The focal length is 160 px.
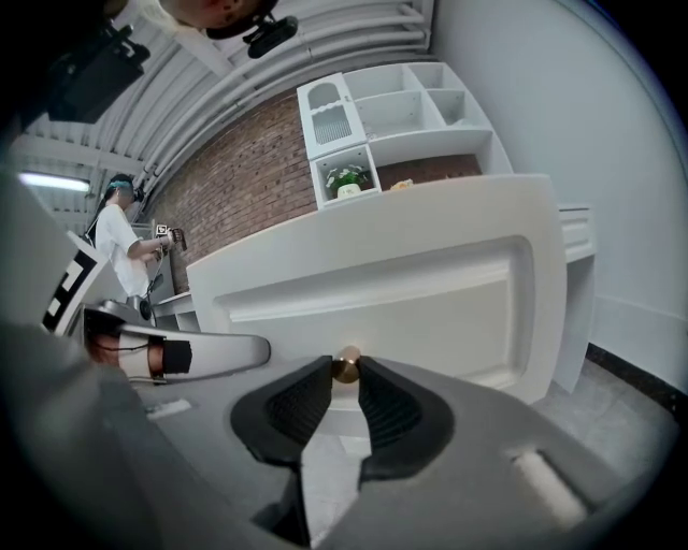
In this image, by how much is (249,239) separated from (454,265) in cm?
15.8

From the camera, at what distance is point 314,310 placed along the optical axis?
121 millimetres

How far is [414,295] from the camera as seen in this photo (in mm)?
107

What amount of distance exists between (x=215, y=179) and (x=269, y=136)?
68.4 cm

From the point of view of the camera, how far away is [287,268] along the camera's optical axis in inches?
4.61

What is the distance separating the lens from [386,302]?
111mm

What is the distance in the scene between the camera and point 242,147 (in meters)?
1.120

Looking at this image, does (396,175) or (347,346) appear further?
(396,175)

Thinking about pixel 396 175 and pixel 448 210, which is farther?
pixel 396 175

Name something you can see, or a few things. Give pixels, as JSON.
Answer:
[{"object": "person", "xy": [123, 252]}, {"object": "small brass knob", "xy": [345, 365]}]

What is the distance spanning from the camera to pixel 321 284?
0.381 feet

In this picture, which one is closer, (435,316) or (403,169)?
(435,316)

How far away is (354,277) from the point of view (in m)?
0.112

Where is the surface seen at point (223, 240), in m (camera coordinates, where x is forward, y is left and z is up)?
(1.222, 1.085, 0.311)

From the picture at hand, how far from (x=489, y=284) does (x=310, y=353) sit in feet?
0.481

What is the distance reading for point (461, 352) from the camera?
0.328 feet

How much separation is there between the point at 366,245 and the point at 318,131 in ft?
3.048

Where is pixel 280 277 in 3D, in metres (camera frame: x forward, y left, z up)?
(0.119, 0.050, -0.002)
